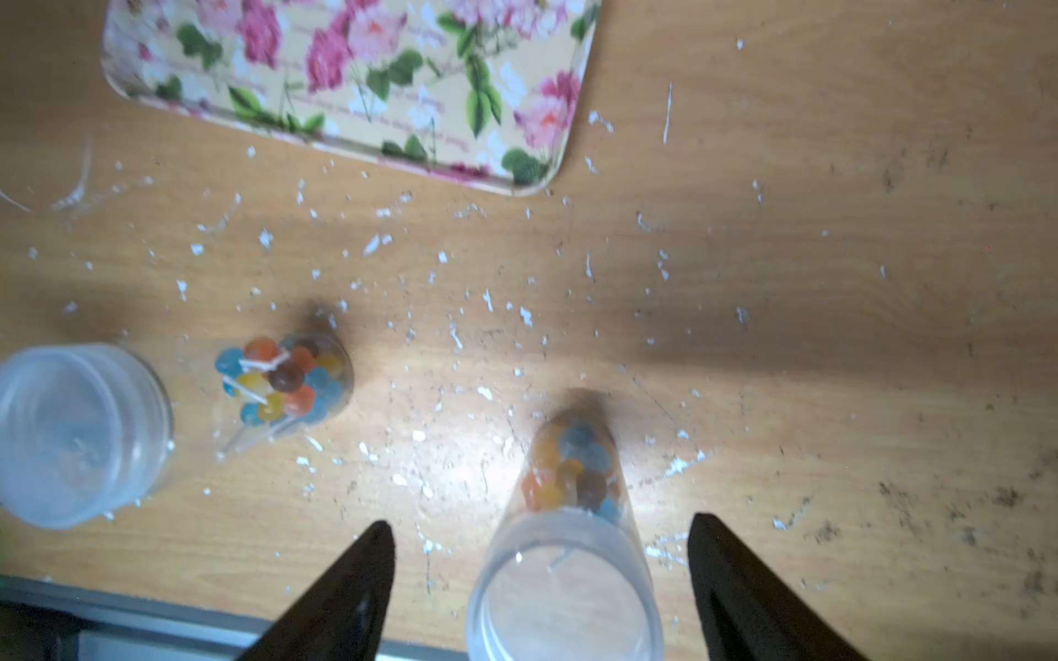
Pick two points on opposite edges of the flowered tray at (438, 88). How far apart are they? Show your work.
Real span ≈ 27.7 cm
Opposite edges: (129, 97), (577, 97)
Apparent span = 577 - 129 = 448 px
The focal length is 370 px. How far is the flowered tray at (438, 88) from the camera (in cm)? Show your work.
Distance from the camera = focal length · real span / apparent span = 370 · 27.7 / 448 = 22.9 cm
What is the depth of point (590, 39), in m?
0.196
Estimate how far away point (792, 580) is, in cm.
20.5
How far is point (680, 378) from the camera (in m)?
0.209
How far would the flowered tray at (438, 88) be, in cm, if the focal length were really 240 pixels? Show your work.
Distance from the camera = focal length · real span / apparent span = 240 · 27.7 / 448 = 14.8 cm
